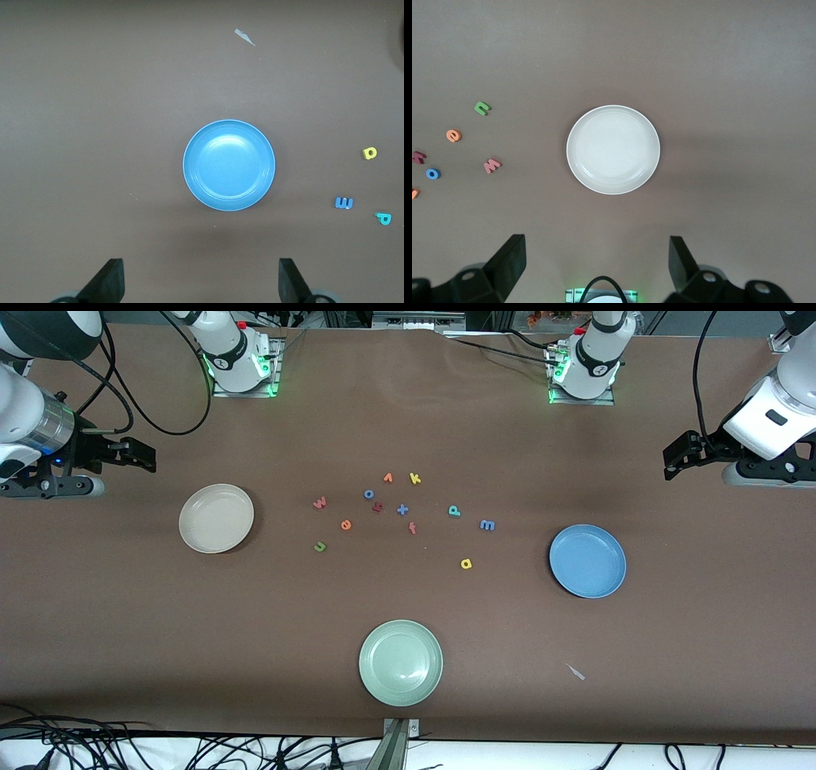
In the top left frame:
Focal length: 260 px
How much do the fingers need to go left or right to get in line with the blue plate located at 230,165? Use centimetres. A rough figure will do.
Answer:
4 cm to the right.
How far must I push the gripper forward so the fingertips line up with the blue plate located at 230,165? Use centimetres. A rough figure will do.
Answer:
42 cm.
